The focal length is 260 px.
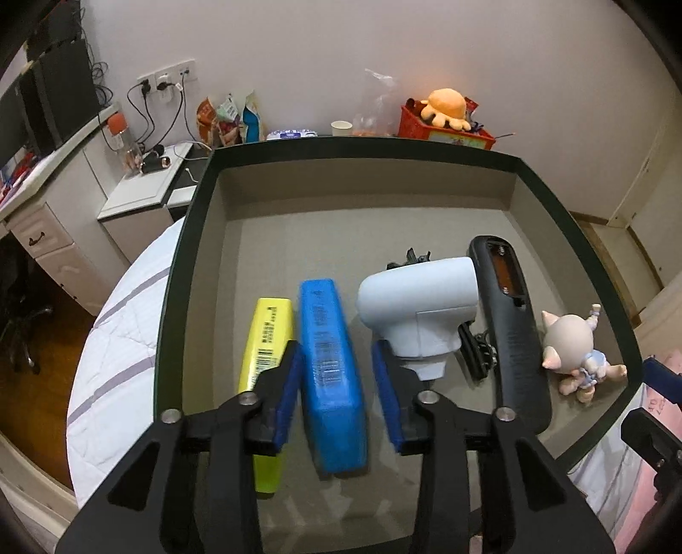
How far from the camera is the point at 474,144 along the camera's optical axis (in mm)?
767

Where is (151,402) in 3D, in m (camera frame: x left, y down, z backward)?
(0.108, 0.071, -0.114)

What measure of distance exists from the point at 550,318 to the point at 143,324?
0.28 m

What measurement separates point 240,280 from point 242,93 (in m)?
0.92

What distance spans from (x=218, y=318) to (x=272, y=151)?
0.12 meters

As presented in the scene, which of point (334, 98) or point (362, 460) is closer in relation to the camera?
point (362, 460)

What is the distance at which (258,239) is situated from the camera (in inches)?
7.21

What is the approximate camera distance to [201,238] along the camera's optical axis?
0.14 metres

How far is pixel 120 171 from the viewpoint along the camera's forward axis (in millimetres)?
698

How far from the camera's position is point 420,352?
10.4 cm

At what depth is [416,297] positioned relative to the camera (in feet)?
0.34

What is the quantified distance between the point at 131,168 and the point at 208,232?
0.95 metres

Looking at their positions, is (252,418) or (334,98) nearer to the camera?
(252,418)

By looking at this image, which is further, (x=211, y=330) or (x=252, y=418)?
(x=211, y=330)

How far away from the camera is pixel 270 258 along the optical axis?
174mm

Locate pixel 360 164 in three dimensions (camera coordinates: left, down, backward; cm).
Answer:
(-2.0, -9.0, -18.9)

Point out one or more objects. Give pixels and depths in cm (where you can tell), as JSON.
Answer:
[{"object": "black remote", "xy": [514, 333], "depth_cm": 13.5}, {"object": "white plug adapter", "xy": [164, 80]}, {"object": "yellow case", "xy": [267, 337], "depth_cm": 12.9}, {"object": "blue case", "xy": [330, 375], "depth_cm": 11.7}, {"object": "dark-rimmed box", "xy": [205, 179], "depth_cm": 14.2}, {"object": "pig doll", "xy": [573, 345]}]

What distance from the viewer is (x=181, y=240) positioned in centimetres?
11.0
